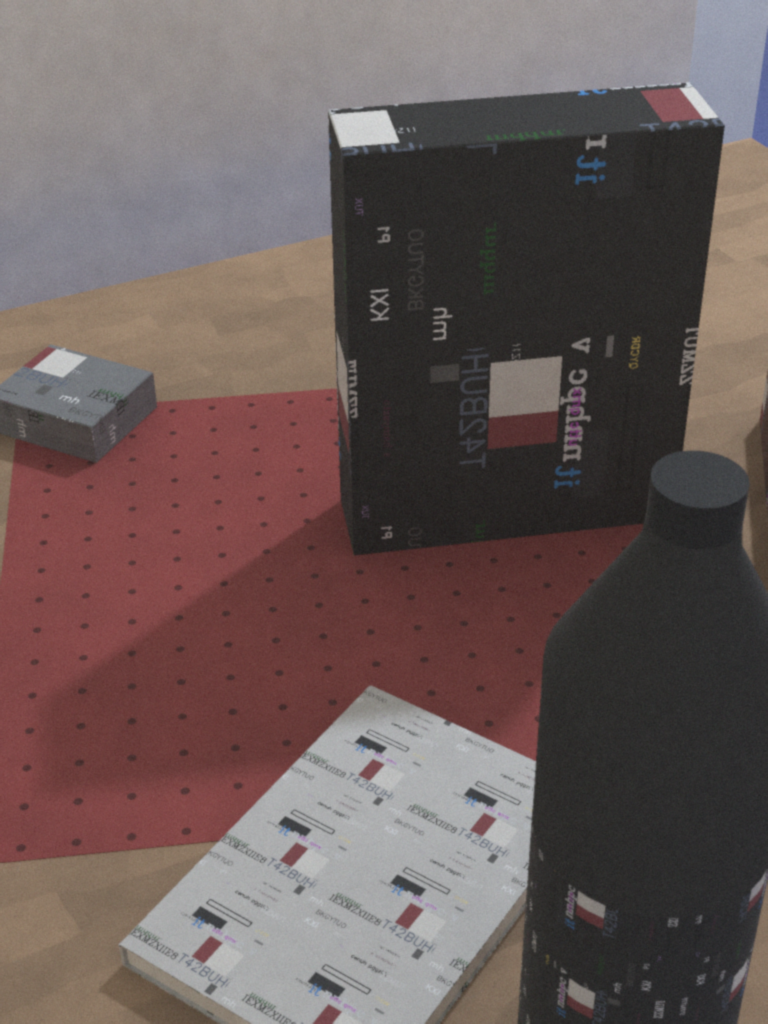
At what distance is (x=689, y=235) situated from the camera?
2.810 feet

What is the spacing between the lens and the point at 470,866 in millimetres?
745

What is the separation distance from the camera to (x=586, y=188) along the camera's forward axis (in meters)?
0.829

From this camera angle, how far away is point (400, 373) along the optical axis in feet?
2.886

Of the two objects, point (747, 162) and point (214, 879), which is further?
point (747, 162)

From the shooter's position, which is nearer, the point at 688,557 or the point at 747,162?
the point at 688,557

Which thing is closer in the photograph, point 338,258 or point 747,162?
point 338,258

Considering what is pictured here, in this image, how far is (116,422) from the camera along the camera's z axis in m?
1.039

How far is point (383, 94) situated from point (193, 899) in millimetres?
836

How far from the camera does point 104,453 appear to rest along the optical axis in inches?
40.79

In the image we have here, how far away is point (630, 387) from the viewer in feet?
2.989

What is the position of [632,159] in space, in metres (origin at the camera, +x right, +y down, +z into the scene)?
(0.129, -0.183, 0.823)

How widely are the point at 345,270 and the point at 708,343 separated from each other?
0.396 meters

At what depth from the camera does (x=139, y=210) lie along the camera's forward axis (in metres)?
1.325

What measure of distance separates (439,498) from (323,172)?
0.537m

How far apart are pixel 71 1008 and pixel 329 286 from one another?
0.651 metres

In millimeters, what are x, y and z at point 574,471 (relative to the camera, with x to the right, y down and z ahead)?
(113, -24, 941)
